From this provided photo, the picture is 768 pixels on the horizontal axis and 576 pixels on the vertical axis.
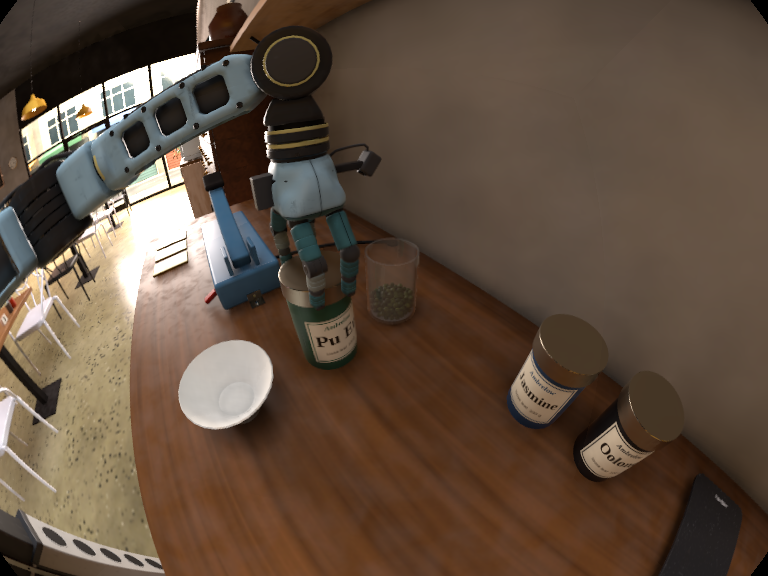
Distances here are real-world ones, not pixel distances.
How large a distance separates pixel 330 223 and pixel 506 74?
33.3 centimetres

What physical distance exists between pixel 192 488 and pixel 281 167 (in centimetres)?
36.6

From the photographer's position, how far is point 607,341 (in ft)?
1.062

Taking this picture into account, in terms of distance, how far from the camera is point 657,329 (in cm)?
24.8

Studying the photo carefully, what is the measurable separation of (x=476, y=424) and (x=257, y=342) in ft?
1.112

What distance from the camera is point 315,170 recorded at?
0.221 meters

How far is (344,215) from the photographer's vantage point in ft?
0.841

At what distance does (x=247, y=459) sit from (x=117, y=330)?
2.475 meters

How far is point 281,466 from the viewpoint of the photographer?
0.846 feet

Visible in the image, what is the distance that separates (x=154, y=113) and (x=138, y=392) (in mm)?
405

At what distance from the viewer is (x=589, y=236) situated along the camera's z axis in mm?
304

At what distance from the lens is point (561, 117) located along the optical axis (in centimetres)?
26.5

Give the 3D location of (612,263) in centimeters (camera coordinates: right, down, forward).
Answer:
(30.5, -3.3, 28.7)

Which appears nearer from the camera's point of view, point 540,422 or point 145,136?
point 145,136

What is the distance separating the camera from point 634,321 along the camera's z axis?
0.278m

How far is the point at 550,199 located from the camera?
334 mm

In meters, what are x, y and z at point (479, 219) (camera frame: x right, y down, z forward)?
(0.165, -0.118, 0.456)

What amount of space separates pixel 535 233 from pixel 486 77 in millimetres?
251

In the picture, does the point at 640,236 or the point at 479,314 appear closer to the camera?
the point at 640,236

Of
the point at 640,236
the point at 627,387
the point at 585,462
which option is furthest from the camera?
the point at 640,236

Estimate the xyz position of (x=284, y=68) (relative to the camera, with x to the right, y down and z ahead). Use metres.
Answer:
(-0.075, -0.166, 0.157)

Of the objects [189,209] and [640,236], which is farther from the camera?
[189,209]

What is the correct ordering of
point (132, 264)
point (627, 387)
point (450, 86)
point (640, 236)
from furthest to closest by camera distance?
point (132, 264)
point (450, 86)
point (640, 236)
point (627, 387)
